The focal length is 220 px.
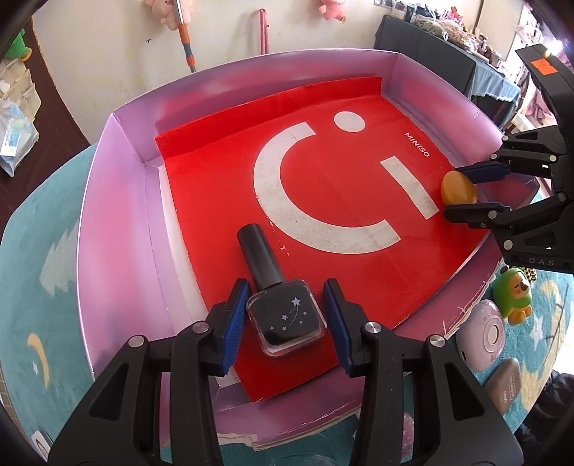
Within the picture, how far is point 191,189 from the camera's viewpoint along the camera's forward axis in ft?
0.525

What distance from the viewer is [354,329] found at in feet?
0.247

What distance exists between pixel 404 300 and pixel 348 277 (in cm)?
4.1

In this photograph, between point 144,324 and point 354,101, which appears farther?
point 354,101

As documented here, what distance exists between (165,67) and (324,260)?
44.92 inches

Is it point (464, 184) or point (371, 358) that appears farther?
point (464, 184)

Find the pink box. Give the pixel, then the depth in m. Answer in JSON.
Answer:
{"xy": [118, 229], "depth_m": 0.105}

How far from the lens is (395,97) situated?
221 mm

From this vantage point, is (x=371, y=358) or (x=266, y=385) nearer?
(x=371, y=358)

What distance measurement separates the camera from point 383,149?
0.181m

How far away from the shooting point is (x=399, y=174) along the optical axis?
0.169m

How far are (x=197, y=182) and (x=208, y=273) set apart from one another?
2.95 inches

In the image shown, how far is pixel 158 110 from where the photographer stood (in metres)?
0.142

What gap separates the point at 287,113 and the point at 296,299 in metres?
0.172

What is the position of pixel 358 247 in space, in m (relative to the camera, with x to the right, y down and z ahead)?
(0.048, 0.012, 0.139)

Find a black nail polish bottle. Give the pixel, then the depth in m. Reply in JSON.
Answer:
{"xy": [285, 319], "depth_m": 0.098}

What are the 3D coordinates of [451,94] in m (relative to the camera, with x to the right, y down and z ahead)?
(0.173, -0.140, 0.149)

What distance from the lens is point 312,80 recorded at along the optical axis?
180mm

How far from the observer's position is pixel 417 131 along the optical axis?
0.194 m
